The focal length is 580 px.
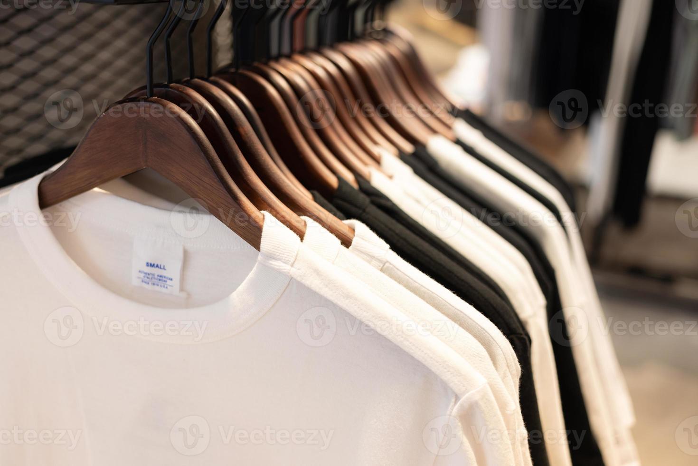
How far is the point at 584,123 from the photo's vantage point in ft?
7.86

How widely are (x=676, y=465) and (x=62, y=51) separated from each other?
1663 mm

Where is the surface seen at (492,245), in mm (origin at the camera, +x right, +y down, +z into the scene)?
(181, 15, 732)

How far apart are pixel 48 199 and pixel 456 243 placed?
0.46 meters

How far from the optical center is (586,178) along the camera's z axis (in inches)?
99.5

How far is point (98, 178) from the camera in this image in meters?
0.59

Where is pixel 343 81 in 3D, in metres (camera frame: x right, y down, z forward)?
(-0.01, -0.23, 0.88)

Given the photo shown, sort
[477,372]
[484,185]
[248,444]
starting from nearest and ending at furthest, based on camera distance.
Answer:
[477,372] → [248,444] → [484,185]

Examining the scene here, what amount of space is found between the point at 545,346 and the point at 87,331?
20.7 inches

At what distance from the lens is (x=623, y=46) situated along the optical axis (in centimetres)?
198

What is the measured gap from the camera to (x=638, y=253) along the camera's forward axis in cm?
244

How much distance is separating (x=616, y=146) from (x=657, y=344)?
2.37 feet

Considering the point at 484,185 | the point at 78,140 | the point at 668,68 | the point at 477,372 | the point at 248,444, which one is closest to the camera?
the point at 477,372

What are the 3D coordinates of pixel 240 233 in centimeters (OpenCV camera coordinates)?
(-10, 0, 55)

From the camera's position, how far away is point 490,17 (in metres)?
2.23

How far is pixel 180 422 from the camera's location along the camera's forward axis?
631 mm

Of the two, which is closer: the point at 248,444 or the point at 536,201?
the point at 248,444

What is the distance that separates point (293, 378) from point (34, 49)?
0.73 metres

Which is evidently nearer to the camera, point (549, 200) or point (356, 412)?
point (356, 412)

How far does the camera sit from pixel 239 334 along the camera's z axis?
57 cm

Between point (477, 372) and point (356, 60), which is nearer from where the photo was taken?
point (477, 372)

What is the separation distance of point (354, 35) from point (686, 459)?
4.38ft

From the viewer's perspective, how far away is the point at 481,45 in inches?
104
